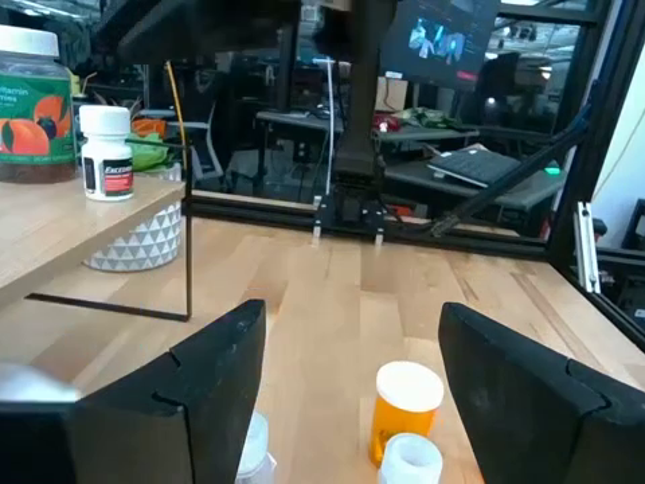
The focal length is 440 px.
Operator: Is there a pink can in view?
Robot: No
Operator: As seen in the photo, which lies farther from the camera: point (194, 248) or point (4, 109)?
Robot: Point (194, 248), by depth.
Operator: Does this frame include the large white-capped jar?
Robot: Yes
Operator: How far is the small white bottle located at (106, 151) from me, looking through this camera? In inches, please. No need to be exact.
Robot: Close to 12 in.
Operator: How far is point (167, 401) to point (458, 434)? In inches, please. No need to be exact.
Robot: Roughly 14 in.
